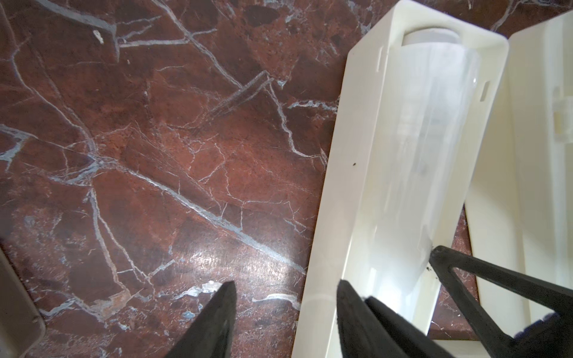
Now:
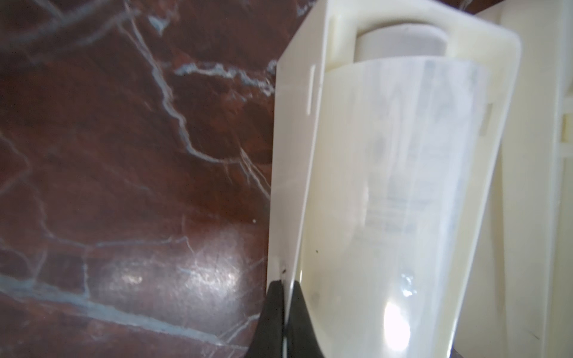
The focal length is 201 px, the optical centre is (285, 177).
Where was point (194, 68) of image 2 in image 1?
[297, 104]
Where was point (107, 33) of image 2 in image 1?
[259, 92]
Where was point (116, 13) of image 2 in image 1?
[263, 82]
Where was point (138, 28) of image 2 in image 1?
[272, 87]
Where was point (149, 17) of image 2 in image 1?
[277, 81]
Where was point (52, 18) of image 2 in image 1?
[238, 89]
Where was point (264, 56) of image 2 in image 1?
[336, 92]
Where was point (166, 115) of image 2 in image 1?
[282, 131]
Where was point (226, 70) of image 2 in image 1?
[314, 103]
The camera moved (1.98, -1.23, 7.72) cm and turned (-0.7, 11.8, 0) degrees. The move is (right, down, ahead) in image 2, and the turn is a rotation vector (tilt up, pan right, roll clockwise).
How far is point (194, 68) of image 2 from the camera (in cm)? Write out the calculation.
Match in image 1: (297, 104)
Lens distortion: small, but non-square pixels can throw off triangulation
Depth by eye ~ 10.1 cm
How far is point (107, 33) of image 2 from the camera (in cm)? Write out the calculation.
Match in image 1: (259, 92)
Lens distortion: small, but non-square pixels can throw off triangulation
Depth by eye ~ 8.7 cm
